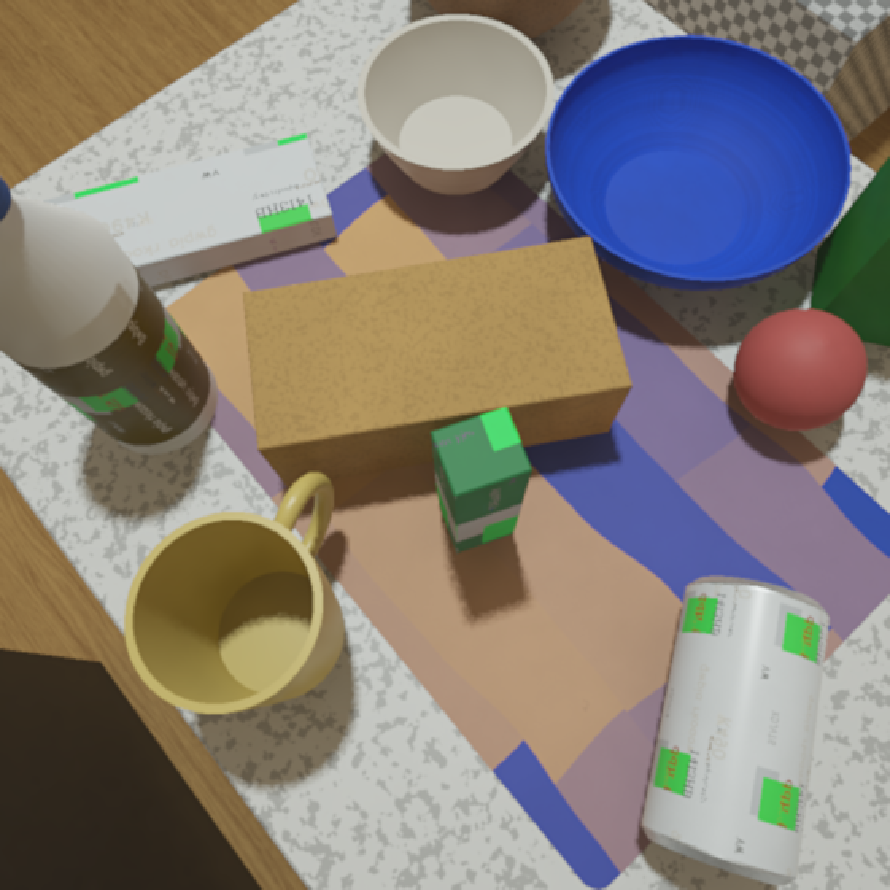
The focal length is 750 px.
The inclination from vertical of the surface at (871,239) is 0°.
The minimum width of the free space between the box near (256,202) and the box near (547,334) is 2.6 inches.
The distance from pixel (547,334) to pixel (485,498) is 4.2 inches.
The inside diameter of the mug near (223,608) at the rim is 3.0 inches.
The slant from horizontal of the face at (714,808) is 24°.
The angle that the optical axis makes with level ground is 71°.
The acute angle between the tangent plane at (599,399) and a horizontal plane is 90°.
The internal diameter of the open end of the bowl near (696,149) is 6.7 inches.
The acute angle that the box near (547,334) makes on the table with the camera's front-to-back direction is 84°.
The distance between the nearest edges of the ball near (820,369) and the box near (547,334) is 2.7 inches.
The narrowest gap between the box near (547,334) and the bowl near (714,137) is 0.3 inches.
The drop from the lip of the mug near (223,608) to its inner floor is 3.8 inches.
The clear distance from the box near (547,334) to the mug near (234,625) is 0.6 inches.
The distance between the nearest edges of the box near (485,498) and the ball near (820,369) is 5.6 inches.
